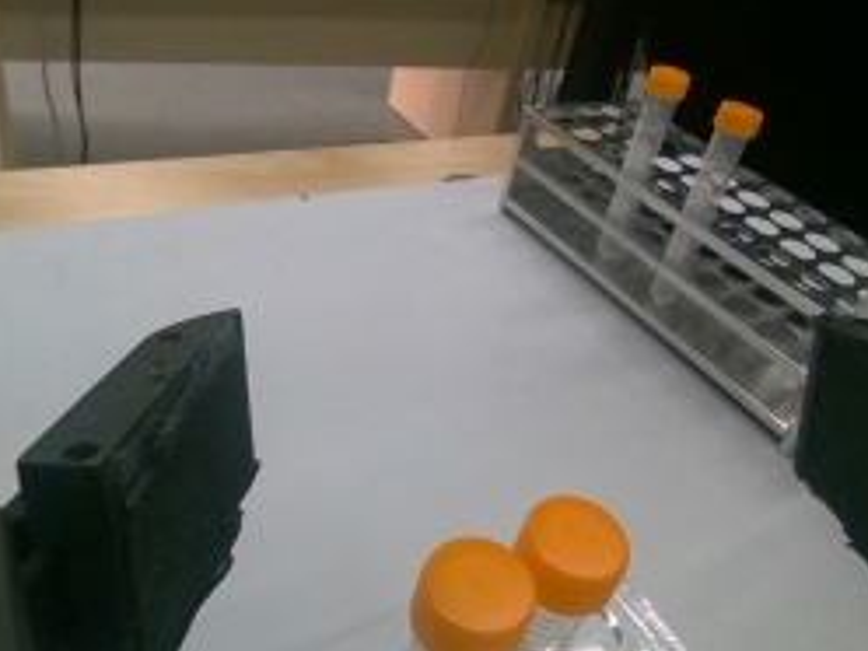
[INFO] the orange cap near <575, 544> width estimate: 1.9cm
